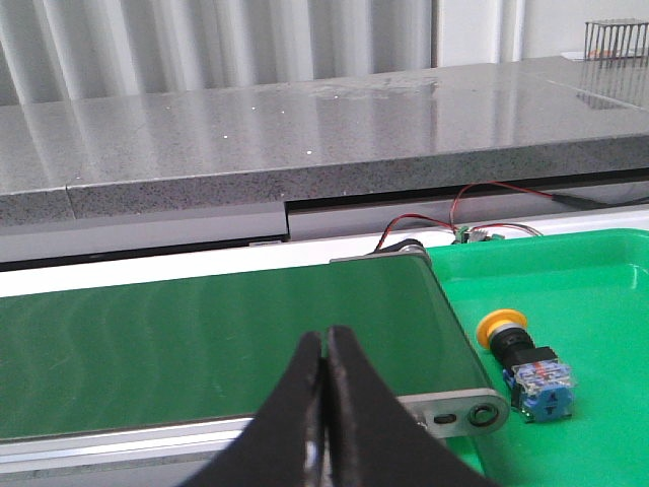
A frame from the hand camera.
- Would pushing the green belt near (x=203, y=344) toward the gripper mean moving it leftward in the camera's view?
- No
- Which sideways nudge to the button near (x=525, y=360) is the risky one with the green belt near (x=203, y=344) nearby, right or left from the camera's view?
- Left
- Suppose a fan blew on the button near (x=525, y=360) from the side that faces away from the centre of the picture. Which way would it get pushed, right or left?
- Left
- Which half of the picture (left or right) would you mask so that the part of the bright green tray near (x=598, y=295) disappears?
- Right
